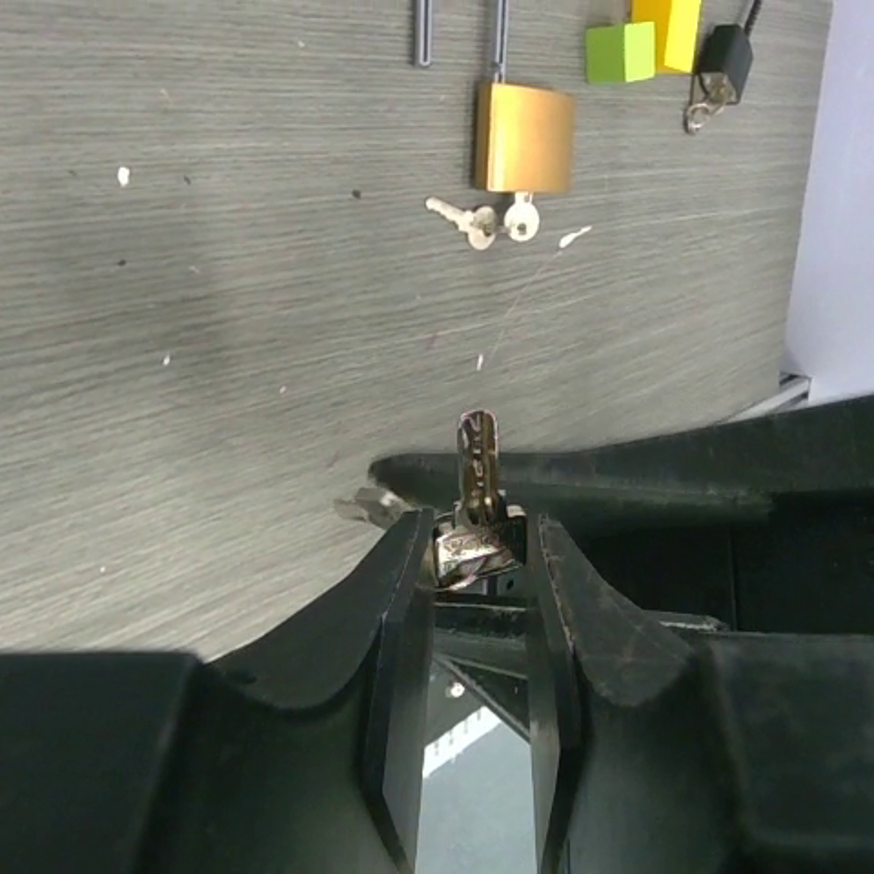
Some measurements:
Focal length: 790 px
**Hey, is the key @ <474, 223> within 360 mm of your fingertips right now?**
yes

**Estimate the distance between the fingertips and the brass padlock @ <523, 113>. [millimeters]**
258

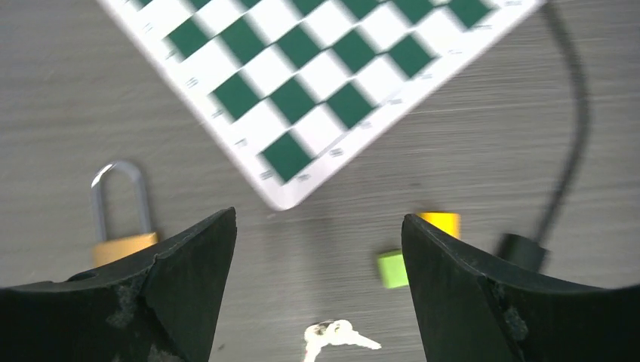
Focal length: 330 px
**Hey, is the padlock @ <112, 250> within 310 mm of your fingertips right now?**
yes

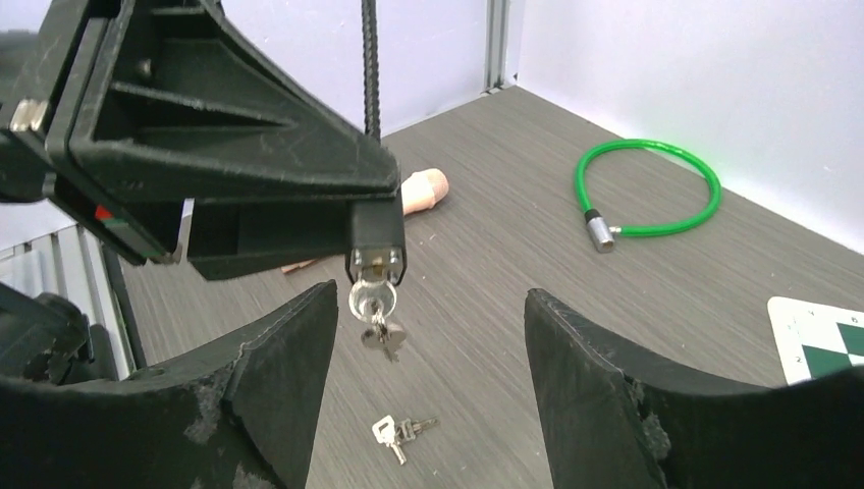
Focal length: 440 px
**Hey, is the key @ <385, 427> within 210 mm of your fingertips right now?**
no

